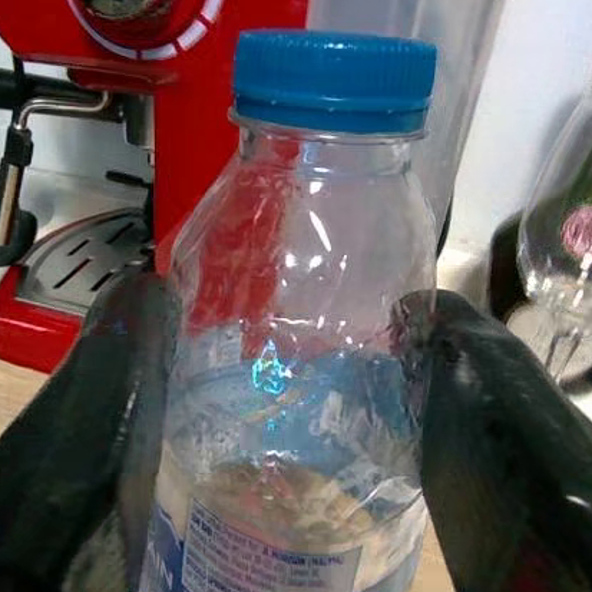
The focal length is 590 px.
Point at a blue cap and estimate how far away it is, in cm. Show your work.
Location: (301, 79)
Edges: (234, 74), (430, 89)
Size in pixels = √((430 − 234)² + (89 − 74)²) = 197 px
True size ≈ 2.9 cm
Distance = focal length × true size ÷ size in pixels = 590 × 2.9 ÷ 197 = 8.7 cm
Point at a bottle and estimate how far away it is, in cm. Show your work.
Location: (304, 430)
Edges: (182, 315), (419, 339)
Size in pixels = √((419 − 182)² + (339 − 315)²) = 238 px
True size ≈ 3.9 cm
Distance = focal length × true size ÷ size in pixels = 590 × 3.9 ÷ 238 = 9.7 cm
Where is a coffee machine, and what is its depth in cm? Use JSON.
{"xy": [139, 7], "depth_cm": 23.5}
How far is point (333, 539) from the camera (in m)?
0.091
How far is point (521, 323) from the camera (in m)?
0.333
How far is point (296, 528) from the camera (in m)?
0.091
